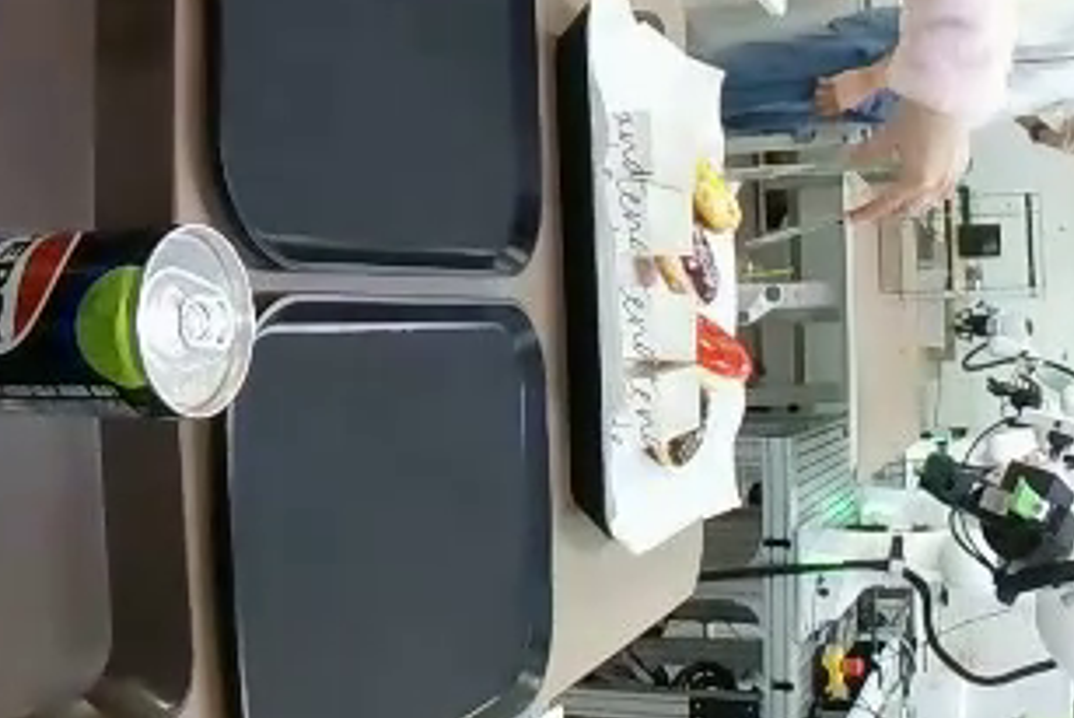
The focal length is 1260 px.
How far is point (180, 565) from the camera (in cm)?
46.2
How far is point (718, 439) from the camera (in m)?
1.089
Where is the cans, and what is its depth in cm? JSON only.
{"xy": [68, 316], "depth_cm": 30.7}
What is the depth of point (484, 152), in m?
0.759
